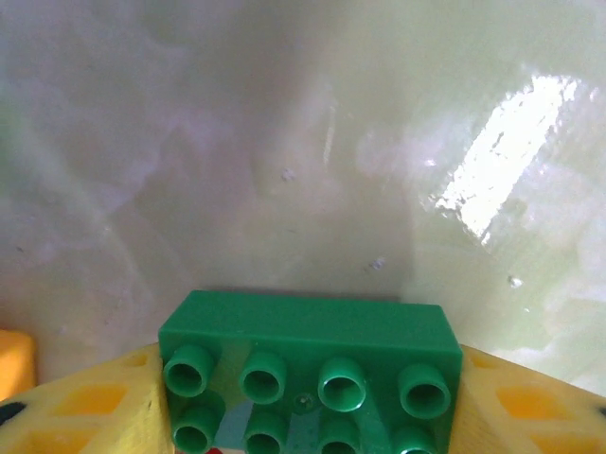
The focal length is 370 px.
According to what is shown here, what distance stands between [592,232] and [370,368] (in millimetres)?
62

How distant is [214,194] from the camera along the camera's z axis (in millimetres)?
92

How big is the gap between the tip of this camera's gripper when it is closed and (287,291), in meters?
0.014

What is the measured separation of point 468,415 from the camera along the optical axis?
0.196 feet

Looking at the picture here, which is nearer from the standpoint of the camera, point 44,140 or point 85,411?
point 85,411

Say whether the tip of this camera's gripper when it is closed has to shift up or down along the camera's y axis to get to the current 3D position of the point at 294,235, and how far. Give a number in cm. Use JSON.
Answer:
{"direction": "up", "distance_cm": 2.7}

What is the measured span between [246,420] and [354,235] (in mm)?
49

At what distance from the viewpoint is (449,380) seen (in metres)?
0.074

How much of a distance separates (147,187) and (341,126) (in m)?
0.051

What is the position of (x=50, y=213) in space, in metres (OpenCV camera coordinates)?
(-0.067, -0.004, 0.098)

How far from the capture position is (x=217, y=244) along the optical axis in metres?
0.096

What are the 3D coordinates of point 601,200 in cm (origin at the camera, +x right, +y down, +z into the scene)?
(6.9, -0.6, 8.5)

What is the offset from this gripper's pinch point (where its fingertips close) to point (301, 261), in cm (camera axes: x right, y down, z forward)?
(-0.1, -2.1, 0.0)

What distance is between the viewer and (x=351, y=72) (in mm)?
81

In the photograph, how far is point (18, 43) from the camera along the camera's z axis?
86mm

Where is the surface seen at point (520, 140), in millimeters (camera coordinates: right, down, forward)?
(49, -19, 82)

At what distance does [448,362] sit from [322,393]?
0.026 m

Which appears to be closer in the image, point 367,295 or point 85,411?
point 85,411

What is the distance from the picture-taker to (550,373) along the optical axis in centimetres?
9.8

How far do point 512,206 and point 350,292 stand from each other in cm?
4.4

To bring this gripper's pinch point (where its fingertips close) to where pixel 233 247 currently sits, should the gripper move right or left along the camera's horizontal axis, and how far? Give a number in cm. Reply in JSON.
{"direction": "left", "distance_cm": 1.9}

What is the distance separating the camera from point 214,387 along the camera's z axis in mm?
82

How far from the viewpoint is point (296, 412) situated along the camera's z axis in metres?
0.082
